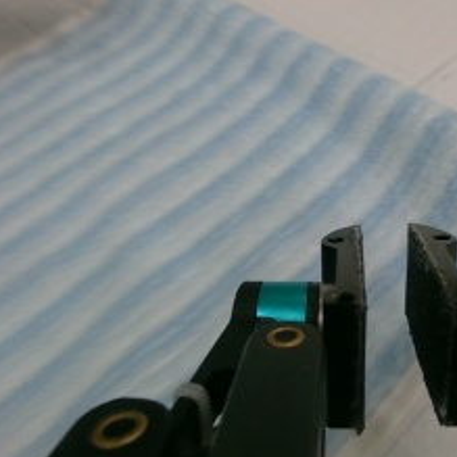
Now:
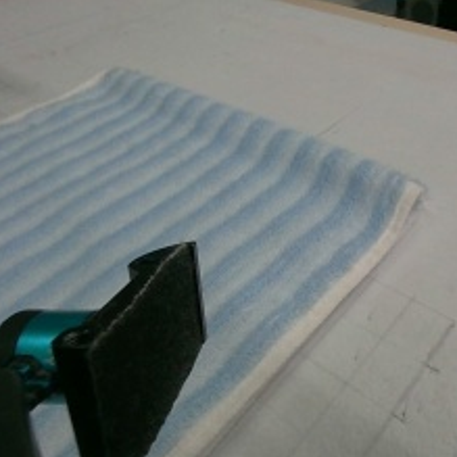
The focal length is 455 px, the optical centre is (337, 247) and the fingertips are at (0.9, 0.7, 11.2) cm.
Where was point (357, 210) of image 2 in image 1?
out of view
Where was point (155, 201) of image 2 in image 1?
[202, 180]
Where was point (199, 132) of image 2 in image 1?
[261, 73]
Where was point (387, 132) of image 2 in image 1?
out of view
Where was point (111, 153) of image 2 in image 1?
[151, 103]
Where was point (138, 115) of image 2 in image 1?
[185, 43]
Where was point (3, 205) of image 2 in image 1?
[22, 173]
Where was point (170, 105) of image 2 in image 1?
[224, 26]
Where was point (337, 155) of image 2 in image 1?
[451, 119]
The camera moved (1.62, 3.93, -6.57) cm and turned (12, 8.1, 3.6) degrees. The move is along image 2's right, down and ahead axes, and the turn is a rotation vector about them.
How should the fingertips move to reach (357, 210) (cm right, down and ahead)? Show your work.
In image 1: out of view, so can't triangulate
Depth ≈ 23.4 cm
Right of the camera = (x - centre x) · depth / focal length = (357 - 337) · 23.4 / 455 = 1.0 cm
Down from the camera = (y - centre y) · depth / focal length = (210 - 247) · 23.4 / 455 = -1.9 cm
Offset = (right, down, depth) - fingertips = (1.0, -1.9, 23.4) - (0.9, 0.7, 11.2) = (0.1, -2.6, 12.2) cm
Would the fingertips close on that exact spot? no
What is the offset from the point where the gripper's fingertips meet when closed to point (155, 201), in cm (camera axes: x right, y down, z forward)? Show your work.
In image 1: (202, 180)
Lens distortion: small
Corrected for the turn = (202, 180) rotated by (-12, -8.1, -3.6) degrees = (128, 286)
Disparity in y = 286 - 201 = 85 px
Pixels from centre = 286 - 247 = 39 px
Depth = (focal length · move down - pixels from centre · move ahead) / disparity = (455 · 3.93 - 39 · (-6.57)) / 85 = (1788.15 - (-256.23)) / 85 = 2044.38 / 85 = 24.1 cm
Right of the camera = (x - centre x) · depth / focal length = (155 - 337) · 24.1 / 455 = -9.6 cm
Down from the camera = (y - centre y) · depth / focal length = (201 - 247) · 24.1 / 455 = -2.4 cm
Offset = (right, down, depth) - fingertips = (-9.6, -2.4, 24.1) - (0.9, 0.7, 11.2) = (-10.5, -3.1, 12.9) cm
Would the fingertips close on that exact spot? no
